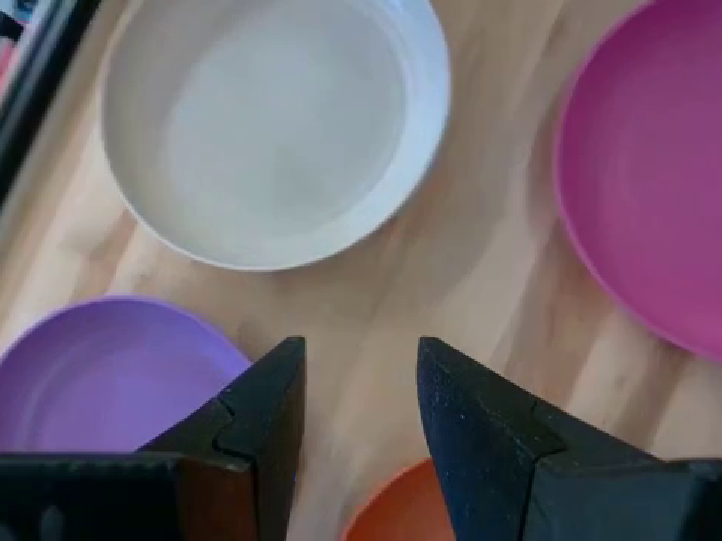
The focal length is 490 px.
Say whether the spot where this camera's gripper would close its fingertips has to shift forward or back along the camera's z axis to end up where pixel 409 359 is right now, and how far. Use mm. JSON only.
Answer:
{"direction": "forward", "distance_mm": 161}

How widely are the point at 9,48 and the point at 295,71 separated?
31.84 inches

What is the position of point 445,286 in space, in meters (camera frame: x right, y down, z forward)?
(0.046, 0.009, 0.273)

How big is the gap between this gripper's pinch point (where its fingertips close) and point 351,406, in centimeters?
17.1

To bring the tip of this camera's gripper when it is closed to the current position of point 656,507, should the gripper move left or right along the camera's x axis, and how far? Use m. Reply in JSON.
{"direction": "right", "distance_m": 0.024}

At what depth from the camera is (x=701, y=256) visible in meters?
0.260

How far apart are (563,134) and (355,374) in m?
0.165

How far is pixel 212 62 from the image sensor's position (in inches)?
11.67

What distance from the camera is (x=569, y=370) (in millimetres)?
263

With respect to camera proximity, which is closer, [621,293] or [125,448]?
[621,293]

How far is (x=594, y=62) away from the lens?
256 mm

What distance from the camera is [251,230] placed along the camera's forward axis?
0.280m

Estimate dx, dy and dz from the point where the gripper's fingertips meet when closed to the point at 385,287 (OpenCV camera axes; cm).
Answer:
(1.2, -1.0, 16.6)

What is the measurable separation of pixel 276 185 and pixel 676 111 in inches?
8.64

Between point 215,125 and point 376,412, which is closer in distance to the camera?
point 376,412

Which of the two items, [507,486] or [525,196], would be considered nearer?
[507,486]

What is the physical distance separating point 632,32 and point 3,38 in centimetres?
95.8

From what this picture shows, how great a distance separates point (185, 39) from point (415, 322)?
219mm

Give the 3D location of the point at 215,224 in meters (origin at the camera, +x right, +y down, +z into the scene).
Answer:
(-0.085, -0.027, 0.280)

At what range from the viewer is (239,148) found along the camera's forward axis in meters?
0.290

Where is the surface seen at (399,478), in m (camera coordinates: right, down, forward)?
(0.018, 0.101, 0.237)

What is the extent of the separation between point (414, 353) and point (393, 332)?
16 millimetres

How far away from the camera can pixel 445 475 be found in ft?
0.290

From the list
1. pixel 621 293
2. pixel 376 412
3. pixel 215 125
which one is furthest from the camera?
pixel 215 125

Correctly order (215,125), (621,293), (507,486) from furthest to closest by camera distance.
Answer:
1. (215,125)
2. (621,293)
3. (507,486)

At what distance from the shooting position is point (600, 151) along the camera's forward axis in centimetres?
26.7

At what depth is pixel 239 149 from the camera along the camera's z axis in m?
0.290
